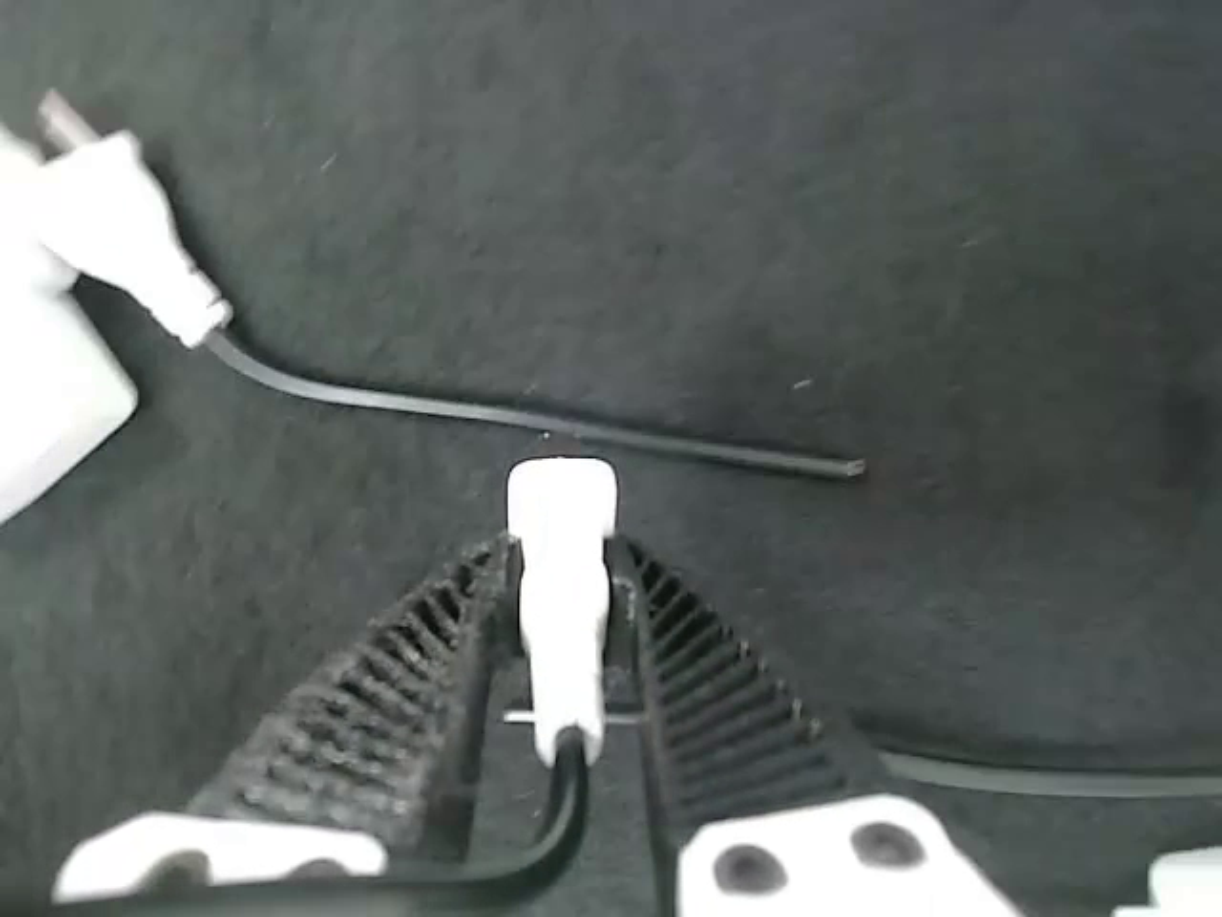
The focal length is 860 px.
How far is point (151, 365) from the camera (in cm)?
18.0
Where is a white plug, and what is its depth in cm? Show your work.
Position in the image: (560, 554)
Edge pixels: (520, 611), (608, 611)
Size in the image = 608 - 520 = 88 px
Physical size ≈ 1.2 cm
Depth = focal length * physical size / size in the image = 860 * 1.2 / 88 = 11.7 cm
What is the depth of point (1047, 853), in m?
0.166
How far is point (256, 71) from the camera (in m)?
0.172
